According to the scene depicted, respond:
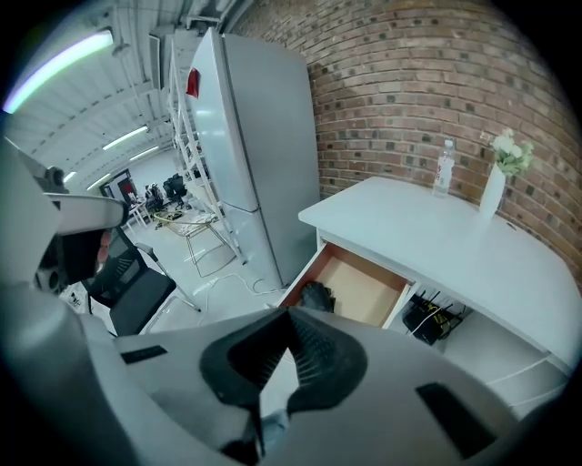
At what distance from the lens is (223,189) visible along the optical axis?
737 mm

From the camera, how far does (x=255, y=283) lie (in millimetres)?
1106

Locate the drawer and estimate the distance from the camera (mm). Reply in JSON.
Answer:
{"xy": [364, 289], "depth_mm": 408}

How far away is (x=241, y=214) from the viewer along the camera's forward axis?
2.343 ft

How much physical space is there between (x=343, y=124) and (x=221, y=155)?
66.8 centimetres

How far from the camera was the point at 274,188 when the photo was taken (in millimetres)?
650

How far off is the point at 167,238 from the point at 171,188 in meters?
3.013

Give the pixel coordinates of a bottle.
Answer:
(443,167)

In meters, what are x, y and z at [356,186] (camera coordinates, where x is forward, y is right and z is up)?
(0.543, 0.286, 0.220)

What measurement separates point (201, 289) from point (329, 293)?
120.1 cm

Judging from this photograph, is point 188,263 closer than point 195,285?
No

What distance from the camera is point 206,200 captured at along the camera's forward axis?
1.168 metres

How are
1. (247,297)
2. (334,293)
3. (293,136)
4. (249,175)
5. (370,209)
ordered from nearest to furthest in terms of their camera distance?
(370,209) → (334,293) → (249,175) → (293,136) → (247,297)

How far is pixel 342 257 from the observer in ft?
1.588

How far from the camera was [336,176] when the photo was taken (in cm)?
83.4

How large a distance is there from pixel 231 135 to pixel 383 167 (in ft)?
2.386

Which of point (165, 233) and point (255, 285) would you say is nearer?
point (255, 285)

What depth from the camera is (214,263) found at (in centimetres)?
136.8

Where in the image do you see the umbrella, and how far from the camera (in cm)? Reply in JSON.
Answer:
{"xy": [319, 295], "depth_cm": 40.5}

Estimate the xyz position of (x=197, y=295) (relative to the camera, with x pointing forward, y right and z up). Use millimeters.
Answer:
(1045, -842, -528)
